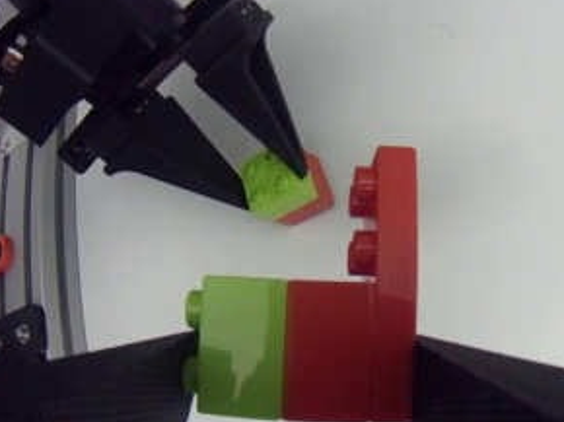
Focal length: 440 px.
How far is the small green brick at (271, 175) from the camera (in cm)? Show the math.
Actual size ≈ 3.4 cm
Edge pixels: (260, 155), (290, 211)
Size in the image = √((290 − 260)² + (211 − 155)²) = 64 px
Depth = focal length × actual size / size in the image = 440 × 3.4 / 64 = 23.4 cm
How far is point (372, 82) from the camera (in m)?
0.271
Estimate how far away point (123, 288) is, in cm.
29.6
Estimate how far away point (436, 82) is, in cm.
25.5
